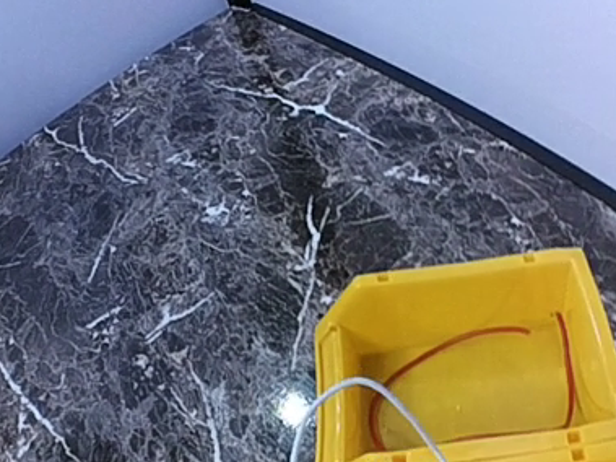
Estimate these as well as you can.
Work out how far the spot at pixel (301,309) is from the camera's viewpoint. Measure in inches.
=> around 16.8 inches
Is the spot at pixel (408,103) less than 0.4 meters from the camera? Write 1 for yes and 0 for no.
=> 0
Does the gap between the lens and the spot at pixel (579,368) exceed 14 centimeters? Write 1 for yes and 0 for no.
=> 1
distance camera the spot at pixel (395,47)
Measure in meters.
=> around 0.619 meters
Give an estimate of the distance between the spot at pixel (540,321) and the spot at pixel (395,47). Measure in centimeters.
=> around 39.1 centimeters
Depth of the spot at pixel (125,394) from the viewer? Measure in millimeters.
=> around 418 millimeters
